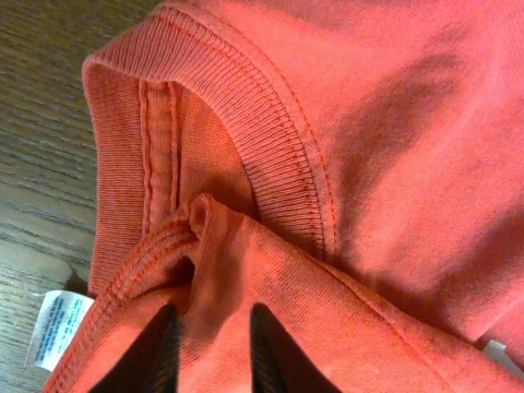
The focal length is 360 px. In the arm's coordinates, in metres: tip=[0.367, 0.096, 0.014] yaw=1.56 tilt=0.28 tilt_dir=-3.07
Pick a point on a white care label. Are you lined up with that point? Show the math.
White care label: at (62, 325)
Going straight down, the gripper lands at: (215, 306)
Error right in the image ≈ -0.053 m
Error up in the image ≈ -0.016 m
Image right, in the arm's axes = (cos(yaw), sin(yaw)) = (cos(1.56), sin(1.56)) = (0.011, 1.000)
Image up, in the arm's axes = (-sin(yaw), cos(yaw)) = (-1.000, 0.011)
Move = error right * image right + error up * image up = -0.053 * (0.011, 1.000) + (-0.016) * (-1.000, 0.011) = (0.015, -0.053) m
Goal = tip + move = (0.367, 0.096) + (0.015, -0.053) = (0.382, 0.043) m
Length of the move = sqrt(0.015^2 + (-0.053)^2) = 0.055 m
Lined up (within 0.02 m)? 0.055 >= 0.02, so no
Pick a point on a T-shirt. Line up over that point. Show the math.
T-shirt: at (391, 130)
Going straight down, the gripper lands at: (215, 306)
Error right in the image ≈ 0.052 m
Error up in the image ≈ 0.052 m
Image right, in the arm's axes = (cos(yaw), sin(yaw)) = (cos(1.56), sin(1.56)) = (0.011, 1.000)
Image up, in the arm's axes = (-sin(yaw), cos(yaw)) = (-1.000, 0.011)
Move = error right * image right + error up * image up = 0.052 * (0.011, 1.000) + 0.052 * (-1.000, 0.011) = (-0.051, 0.053) m
Goal = tip + move = (0.367, 0.096) + (-0.051, 0.053) = (0.316, 0.149) m
Length of the move = sqrt((-0.051)^2 + 0.053^2) = 0.074 m
Lined up before the move (within 0.02 m)? 0.074 >= 0.02, so no
